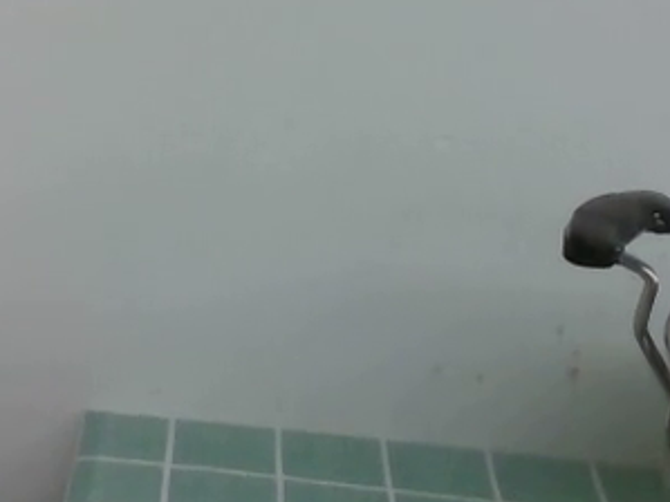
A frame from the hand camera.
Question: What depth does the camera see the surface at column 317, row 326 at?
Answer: ~61.3 cm

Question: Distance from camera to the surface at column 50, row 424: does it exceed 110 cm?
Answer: no

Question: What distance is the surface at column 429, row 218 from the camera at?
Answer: ~59.7 cm

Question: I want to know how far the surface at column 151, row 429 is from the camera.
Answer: ~61.3 cm

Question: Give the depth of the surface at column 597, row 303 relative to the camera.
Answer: ~61.7 cm

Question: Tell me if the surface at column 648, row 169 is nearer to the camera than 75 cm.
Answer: yes

